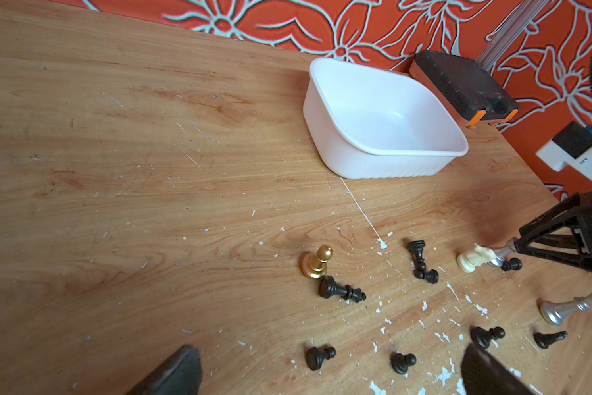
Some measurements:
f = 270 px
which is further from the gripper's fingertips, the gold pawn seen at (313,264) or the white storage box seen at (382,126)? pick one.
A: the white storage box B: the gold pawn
A: the white storage box
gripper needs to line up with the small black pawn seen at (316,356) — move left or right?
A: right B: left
B: left
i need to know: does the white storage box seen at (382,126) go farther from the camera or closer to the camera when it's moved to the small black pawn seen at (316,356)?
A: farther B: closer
B: closer
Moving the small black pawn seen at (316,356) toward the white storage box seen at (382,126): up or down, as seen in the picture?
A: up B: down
A: up
